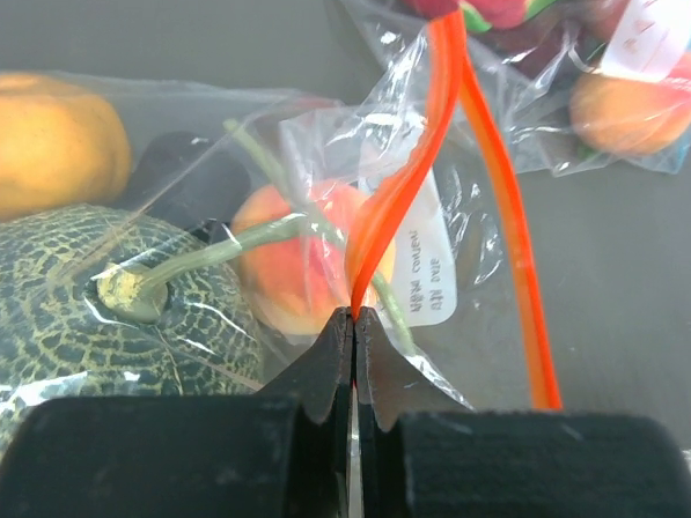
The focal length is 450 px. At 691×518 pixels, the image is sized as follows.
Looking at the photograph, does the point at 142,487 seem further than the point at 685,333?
No

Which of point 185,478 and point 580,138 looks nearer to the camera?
point 185,478

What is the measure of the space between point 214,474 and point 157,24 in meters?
0.291

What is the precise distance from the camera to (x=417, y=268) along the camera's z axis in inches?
9.12

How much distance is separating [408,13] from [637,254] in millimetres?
238

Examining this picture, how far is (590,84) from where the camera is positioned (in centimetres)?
28.1

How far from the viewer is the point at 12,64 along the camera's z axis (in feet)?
0.775

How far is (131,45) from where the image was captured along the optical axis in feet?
0.834

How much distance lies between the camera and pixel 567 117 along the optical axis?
0.292m

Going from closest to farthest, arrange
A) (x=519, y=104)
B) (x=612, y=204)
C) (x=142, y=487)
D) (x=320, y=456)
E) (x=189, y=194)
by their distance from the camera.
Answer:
1. (x=142, y=487)
2. (x=320, y=456)
3. (x=189, y=194)
4. (x=519, y=104)
5. (x=612, y=204)

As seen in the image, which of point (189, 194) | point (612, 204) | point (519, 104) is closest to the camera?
point (189, 194)

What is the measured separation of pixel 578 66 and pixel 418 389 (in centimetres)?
27.0

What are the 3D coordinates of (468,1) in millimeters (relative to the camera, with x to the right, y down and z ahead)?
(70, -147, 255)

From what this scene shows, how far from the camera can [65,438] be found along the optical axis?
0.033 meters

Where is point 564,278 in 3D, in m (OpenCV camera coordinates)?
(0.151, 0.013, 0.309)

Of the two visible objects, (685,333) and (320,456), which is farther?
(685,333)

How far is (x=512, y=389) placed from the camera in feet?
0.940

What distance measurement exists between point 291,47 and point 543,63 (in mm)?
154

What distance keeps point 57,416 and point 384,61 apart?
284 millimetres

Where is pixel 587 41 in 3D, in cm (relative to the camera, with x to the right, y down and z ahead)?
(14.3, -12.9, 26.3)

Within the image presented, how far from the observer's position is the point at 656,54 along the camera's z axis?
0.252 meters

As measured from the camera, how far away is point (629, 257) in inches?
12.86

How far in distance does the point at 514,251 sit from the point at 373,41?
6.40 inches
